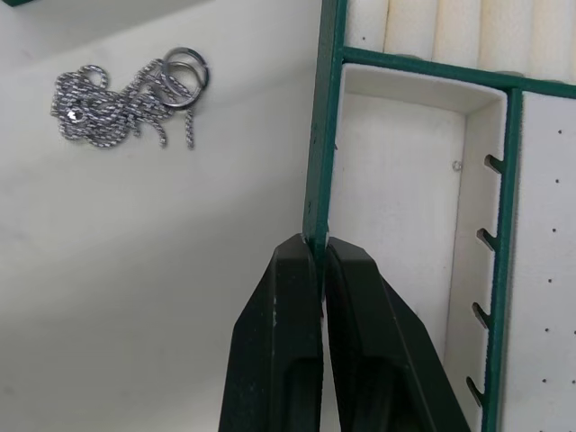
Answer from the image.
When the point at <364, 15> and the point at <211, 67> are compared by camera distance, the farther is the point at <211, 67>.
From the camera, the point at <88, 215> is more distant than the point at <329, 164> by 0.064 meters.
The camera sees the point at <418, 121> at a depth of 0.113 meters.
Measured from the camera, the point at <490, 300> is 0.098 meters away.
